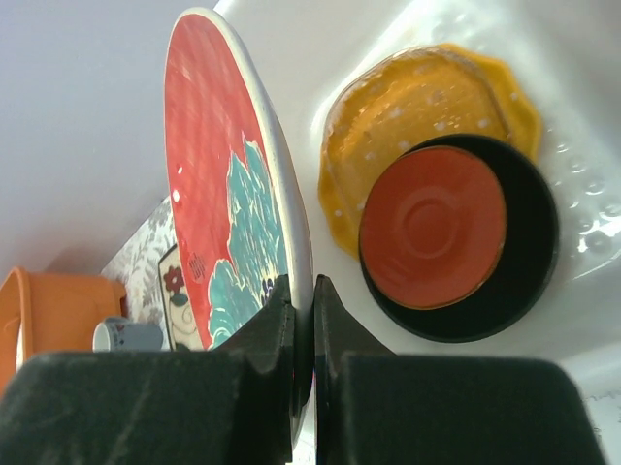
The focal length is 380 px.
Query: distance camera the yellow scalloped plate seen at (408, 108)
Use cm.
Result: 33.2 centimeters.
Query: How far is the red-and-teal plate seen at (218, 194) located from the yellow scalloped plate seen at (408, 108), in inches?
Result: 7.8 inches.
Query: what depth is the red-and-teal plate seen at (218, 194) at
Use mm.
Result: 221 millimeters.
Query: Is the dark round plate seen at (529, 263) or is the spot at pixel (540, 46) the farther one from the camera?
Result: The spot at pixel (540, 46).
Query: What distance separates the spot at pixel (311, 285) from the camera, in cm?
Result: 11.0 centimeters.
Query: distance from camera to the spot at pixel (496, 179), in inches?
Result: 9.7 inches.
